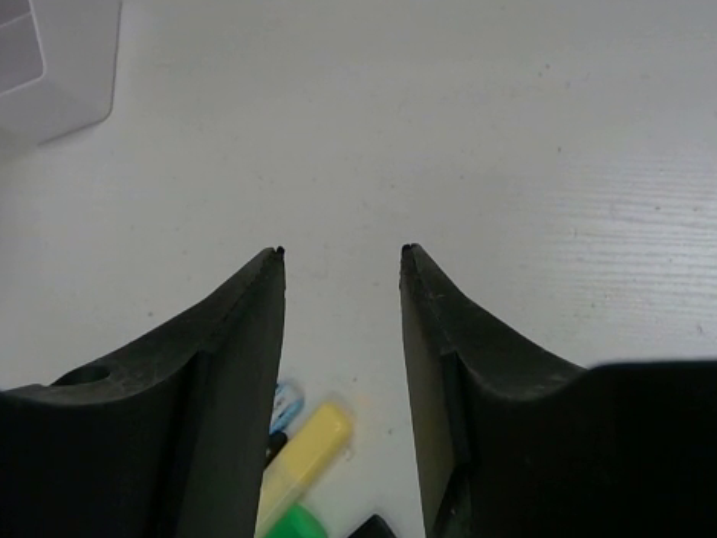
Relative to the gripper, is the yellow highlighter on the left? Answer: Yep
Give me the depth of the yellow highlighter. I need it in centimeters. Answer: Approximately 33.2 centimeters
